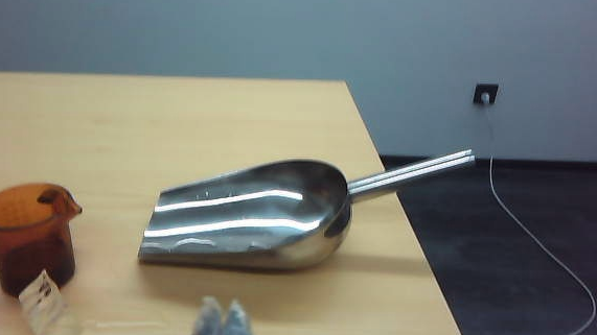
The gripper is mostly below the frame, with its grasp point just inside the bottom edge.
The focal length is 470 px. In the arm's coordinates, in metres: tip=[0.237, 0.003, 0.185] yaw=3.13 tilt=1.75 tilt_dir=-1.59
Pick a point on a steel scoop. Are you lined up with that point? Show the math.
Steel scoop: pixel (253, 215)
Spot straight below the gripper: below the picture
Gap right in the picture ≈ -0.004 m
Gap up in the picture ≈ 0.266 m
Picture right, in the arm's axes = (cos(yaw), sin(yaw)) = (cos(3.13), sin(3.13)) = (-1.000, 0.012)
Picture up, in the arm's axes = (-sin(yaw), cos(yaw)) = (-0.012, -1.000)
Move = gap right * picture right + gap up * picture up = -0.004 * (-1.000, 0.012) + 0.266 * (-0.012, -1.000) = (0.001, -0.266) m
Goal = tip + move = (0.237, 0.003) + (0.001, -0.266) = (0.238, -0.263) m
Length of the move = sqrt(0.001^2 + (-0.266)^2) = 0.266 m
Lined up (within 0.02 m)? 0.266 >= 0.02, so no
